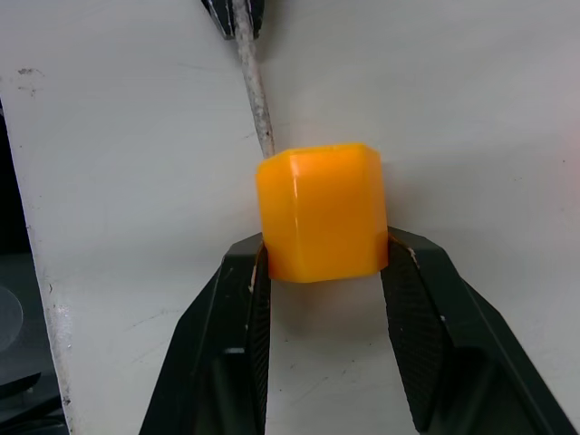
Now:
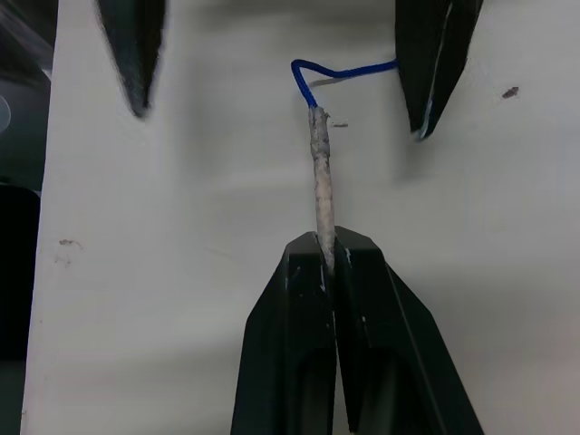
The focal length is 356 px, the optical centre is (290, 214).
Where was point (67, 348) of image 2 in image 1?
[52, 167]
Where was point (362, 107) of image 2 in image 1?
out of view
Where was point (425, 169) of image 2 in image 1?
out of view
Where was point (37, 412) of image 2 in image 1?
[40, 223]
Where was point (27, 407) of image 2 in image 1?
[30, 220]
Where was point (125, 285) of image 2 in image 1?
[95, 104]
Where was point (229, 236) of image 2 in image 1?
[190, 43]
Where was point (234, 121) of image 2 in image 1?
out of view
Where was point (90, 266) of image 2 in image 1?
[56, 91]
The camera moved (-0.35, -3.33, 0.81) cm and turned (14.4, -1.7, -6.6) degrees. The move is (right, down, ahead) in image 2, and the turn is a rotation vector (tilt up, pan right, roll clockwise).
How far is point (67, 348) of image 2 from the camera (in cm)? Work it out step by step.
In image 1: (52, 167)
Lens distortion: small
Without the rotation = (52, 167) rotated by (-14.4, 1.7, 6.6) degrees = (71, 231)
Disparity in y = 231 - 348 = -117 px
Pixels from centre = 231 - 214 = 17 px
Depth = (focal length * move down - pixels from centre * move ahead) / disparity = (356 * (-3.33) - 17 * 0.81) / (-117) = (-1185.48 - 13.77) / (-117) = -1199.25 / (-117) = 10.2 cm
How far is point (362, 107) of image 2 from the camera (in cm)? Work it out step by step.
In image 1: out of view, so can't triangulate
Depth by eye ≈ 12.3 cm
